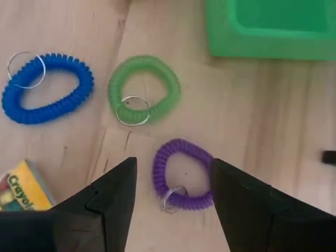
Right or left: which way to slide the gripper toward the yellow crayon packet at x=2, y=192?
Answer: left
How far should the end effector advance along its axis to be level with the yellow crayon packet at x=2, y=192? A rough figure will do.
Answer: 1 centimeter
